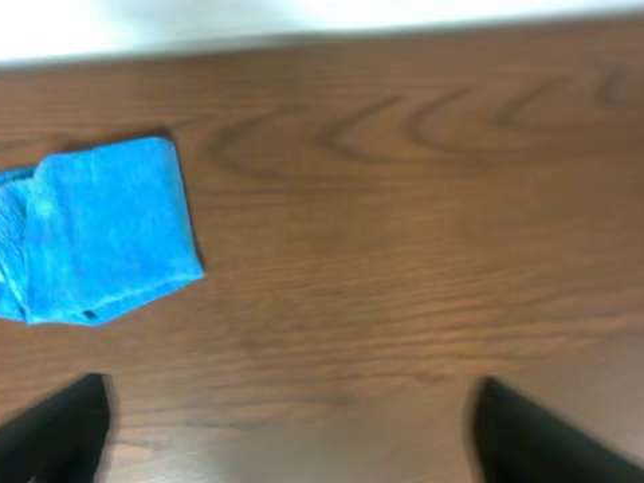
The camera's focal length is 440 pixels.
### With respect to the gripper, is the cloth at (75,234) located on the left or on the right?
Left

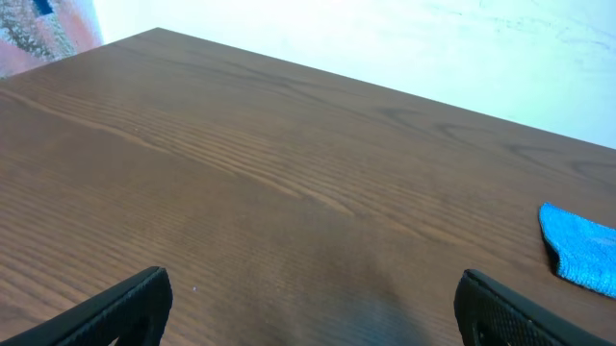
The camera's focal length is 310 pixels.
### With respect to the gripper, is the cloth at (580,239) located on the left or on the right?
Right

